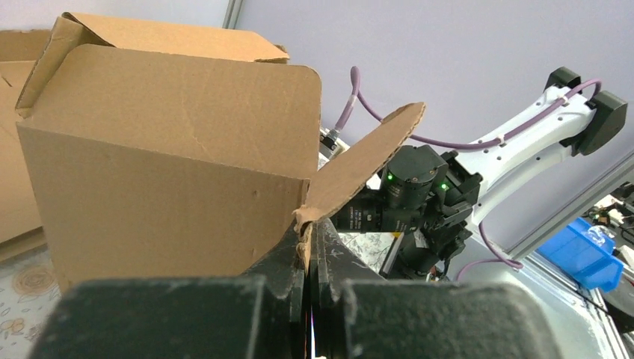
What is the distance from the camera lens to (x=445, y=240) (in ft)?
1.747

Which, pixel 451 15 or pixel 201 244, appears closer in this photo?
pixel 201 244

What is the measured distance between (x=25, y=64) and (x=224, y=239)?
66.4 cm

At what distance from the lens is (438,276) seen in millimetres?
653

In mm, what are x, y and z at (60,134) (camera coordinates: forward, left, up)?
(172, 140, 26)

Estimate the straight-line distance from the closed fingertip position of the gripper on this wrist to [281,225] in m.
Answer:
0.019

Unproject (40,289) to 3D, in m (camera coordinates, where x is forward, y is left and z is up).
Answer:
(0.342, 0.299, -0.115)

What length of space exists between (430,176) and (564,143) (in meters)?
0.272

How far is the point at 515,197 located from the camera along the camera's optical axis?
79.8 centimetres

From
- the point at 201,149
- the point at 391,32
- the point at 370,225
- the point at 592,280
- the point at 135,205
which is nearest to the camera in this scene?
the point at 201,149

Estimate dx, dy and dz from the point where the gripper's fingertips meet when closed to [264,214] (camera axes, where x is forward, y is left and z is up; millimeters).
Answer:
(11, 25, 3)

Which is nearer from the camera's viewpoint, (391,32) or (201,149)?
(201,149)

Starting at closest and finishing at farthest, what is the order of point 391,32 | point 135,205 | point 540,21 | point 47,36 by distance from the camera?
point 135,205 → point 47,36 → point 540,21 → point 391,32

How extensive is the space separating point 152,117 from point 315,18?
31.33 inches

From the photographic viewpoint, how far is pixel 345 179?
0.403ft

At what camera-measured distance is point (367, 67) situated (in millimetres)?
845

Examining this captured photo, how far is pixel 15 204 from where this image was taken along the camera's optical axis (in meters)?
0.390

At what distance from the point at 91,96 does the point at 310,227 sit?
0.153 meters

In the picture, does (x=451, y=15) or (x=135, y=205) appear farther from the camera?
(x=451, y=15)

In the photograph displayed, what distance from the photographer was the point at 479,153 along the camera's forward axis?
1.403 ft

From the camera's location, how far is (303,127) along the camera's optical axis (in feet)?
0.526

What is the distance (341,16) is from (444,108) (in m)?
0.352

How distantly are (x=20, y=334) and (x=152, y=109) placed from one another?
30.5 centimetres

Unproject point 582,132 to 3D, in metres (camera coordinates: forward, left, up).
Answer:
(0.445, -0.370, 0.071)

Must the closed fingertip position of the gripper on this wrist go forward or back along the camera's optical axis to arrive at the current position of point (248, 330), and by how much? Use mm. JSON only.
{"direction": "back", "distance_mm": 118}

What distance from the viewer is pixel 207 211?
0.555ft

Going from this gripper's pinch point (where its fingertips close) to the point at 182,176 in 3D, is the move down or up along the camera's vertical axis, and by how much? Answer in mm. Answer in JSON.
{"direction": "up", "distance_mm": 22}
